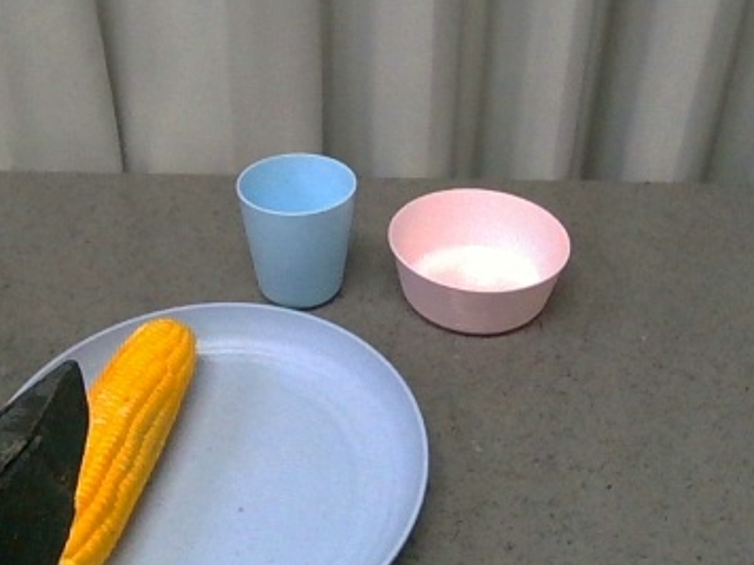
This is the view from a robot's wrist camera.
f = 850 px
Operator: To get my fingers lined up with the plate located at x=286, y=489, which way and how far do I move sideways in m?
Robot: 0.040 m left
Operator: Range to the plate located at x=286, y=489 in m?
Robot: around 0.428 m
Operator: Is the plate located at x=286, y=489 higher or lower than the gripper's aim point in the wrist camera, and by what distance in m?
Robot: 0.275 m down
